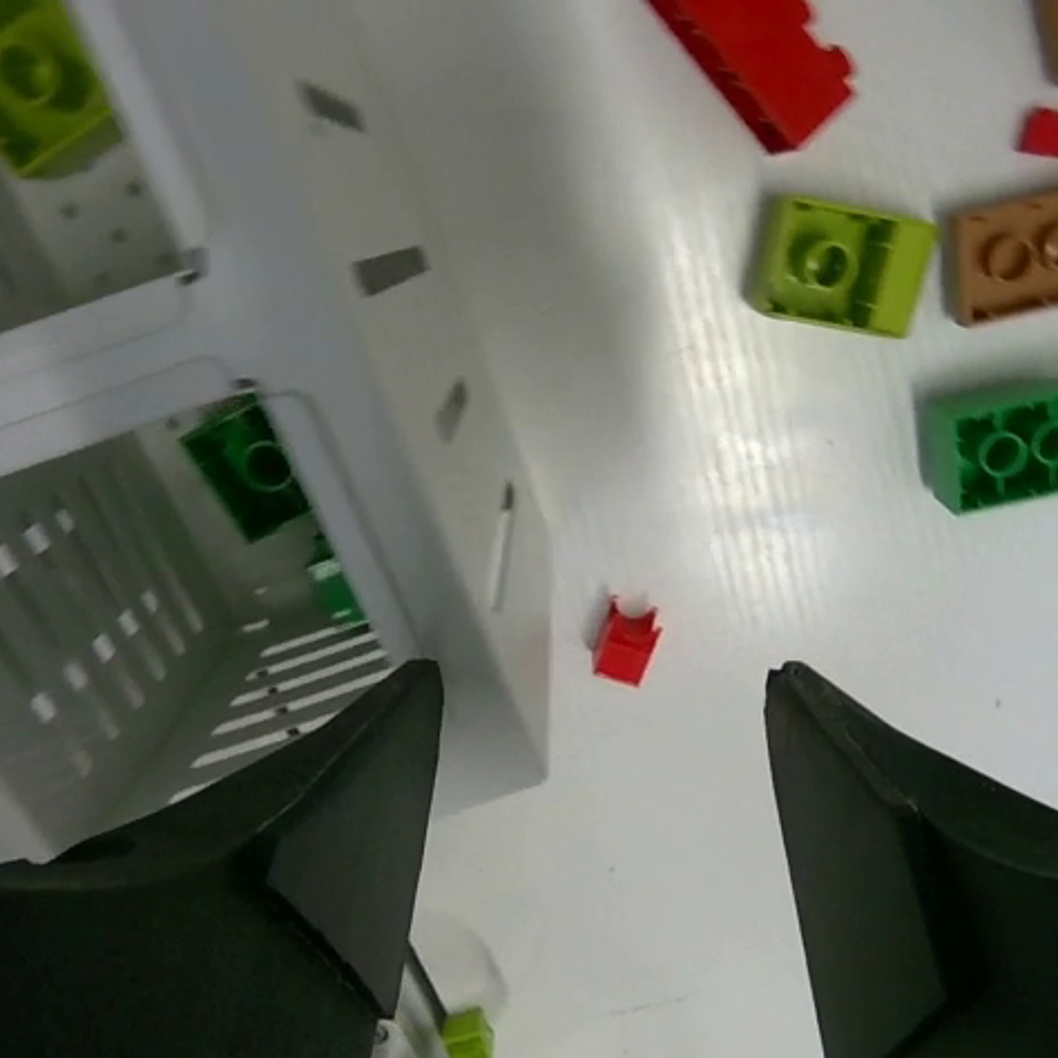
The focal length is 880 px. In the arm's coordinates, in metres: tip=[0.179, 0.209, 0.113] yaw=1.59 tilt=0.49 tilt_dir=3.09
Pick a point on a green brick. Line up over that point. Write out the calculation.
Green brick: at (1021, 440)
Spot straight below the gripper: (589, 463)
Gap right in the picture ≈ 0.127 m
Gap up in the picture ≈ 0.010 m
Picture right, in the arm's axes = (cos(yaw), sin(yaw)) = (cos(1.59), sin(1.59)) = (-0.019, 1.000)
Picture up, in the arm's axes = (-sin(yaw), cos(yaw)) = (-1.000, -0.019)
Move = gap right · picture right + gap up · picture up = 0.127 · (-0.019, 1.000) + 0.010 · (-1.000, -0.019) = (-0.012, 0.127) m
Target = tip + move = (0.179, 0.209) + (-0.012, 0.127) = (0.167, 0.336) m
Length of the move = √((-0.012)² + 0.127²) = 0.128 m
Lined up already (within 0.02 m)? 0.128 ≥ 0.02, so no
